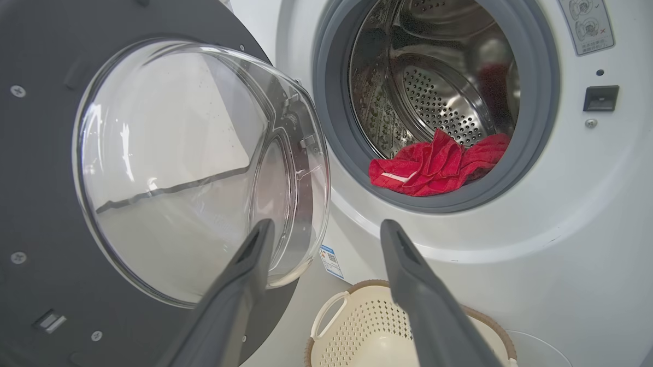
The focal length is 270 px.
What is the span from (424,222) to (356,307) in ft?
0.67

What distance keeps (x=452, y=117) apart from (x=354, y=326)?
0.49 meters

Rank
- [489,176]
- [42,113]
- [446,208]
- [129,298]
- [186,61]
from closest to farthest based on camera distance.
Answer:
1. [42,113]
2. [129,298]
3. [186,61]
4. [489,176]
5. [446,208]

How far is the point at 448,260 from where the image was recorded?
15.43 inches

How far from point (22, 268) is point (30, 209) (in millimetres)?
34

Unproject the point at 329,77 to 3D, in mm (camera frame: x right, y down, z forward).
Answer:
(5, -163, 413)

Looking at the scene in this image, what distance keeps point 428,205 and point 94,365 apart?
388 mm

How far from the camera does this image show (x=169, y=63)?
213mm

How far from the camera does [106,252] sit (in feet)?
0.57

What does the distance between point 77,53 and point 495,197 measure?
0.41 metres

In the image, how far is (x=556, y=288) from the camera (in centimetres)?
29.9

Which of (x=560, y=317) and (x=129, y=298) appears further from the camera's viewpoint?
(x=560, y=317)

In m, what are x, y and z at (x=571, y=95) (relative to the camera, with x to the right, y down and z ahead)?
(0.209, -0.075, 0.226)

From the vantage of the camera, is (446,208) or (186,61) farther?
(446,208)

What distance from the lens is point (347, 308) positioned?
0.47m

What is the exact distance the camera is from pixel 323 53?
38.1cm

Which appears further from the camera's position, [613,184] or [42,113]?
[613,184]

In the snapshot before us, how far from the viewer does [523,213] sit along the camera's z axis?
0.30 meters

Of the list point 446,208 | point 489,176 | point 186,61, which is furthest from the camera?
point 446,208

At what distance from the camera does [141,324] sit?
19.1 cm

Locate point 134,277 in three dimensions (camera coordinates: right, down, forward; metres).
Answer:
(-0.141, 0.069, 0.189)

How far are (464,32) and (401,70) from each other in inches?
5.71

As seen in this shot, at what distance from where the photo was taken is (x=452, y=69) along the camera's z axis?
574 mm
